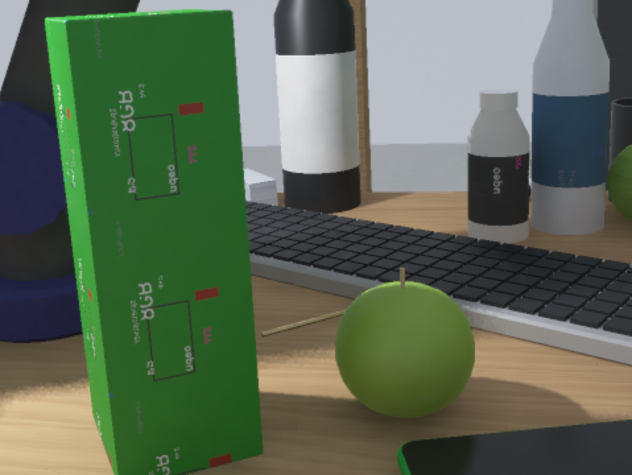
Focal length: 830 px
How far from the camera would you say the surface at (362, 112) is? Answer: 105.0 in
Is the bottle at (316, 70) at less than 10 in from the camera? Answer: Nope
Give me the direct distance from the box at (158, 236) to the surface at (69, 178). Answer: 2.4 in
